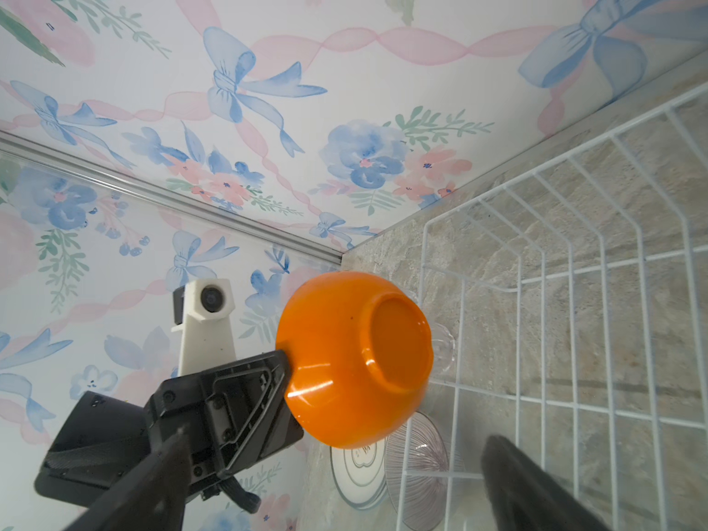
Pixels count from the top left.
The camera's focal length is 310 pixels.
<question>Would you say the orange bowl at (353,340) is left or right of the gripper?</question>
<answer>right</answer>
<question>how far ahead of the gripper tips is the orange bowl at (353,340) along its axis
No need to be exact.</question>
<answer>8 centimetres</answer>
